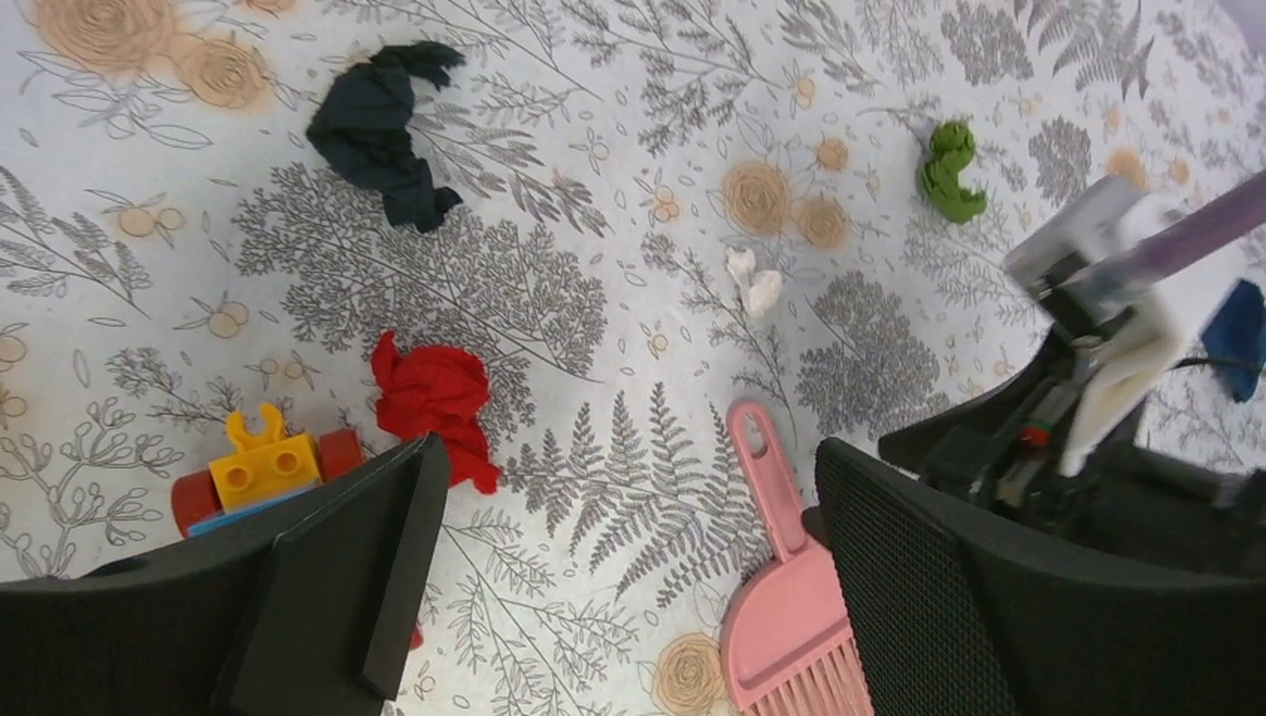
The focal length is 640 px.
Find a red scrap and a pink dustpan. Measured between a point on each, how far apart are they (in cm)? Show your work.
Red scrap: pixel (433, 381), depth ≈ 24.7 cm
Pink dustpan: pixel (789, 649), depth ≈ 32.5 cm
Difference across the image ≈ 20.9 cm
Depth difference = 32.5 - 24.7 = 7.8 cm
Total distance = √(difference across the image² + depth difference²) = √(20.9² + 7.8²) = 22.3 cm
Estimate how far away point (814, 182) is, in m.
0.343
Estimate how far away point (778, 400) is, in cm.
32.9
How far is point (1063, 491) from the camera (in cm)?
18.8
